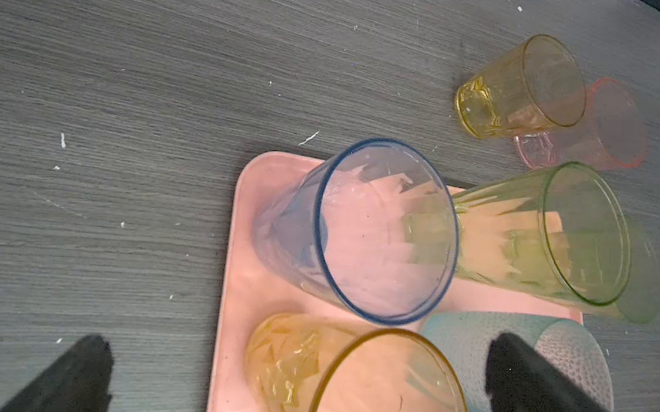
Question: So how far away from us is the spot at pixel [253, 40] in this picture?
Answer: About 12.8 in.

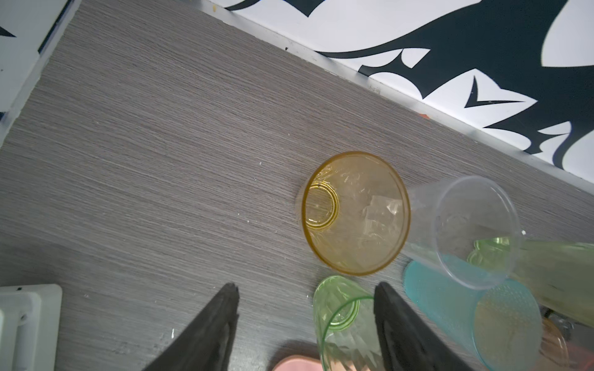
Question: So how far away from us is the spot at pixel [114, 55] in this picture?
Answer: About 10.4 in.

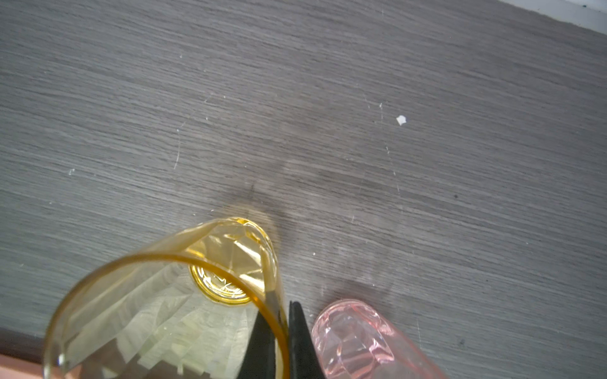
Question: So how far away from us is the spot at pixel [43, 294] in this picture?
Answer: About 6.6 in.

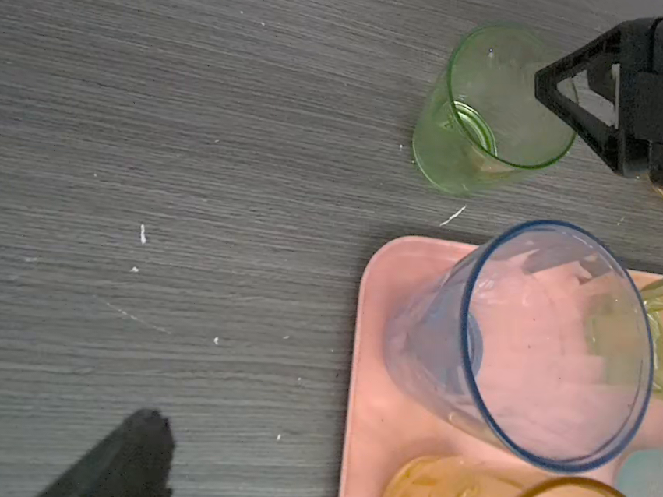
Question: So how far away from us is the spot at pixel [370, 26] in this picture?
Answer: About 14.2 in.

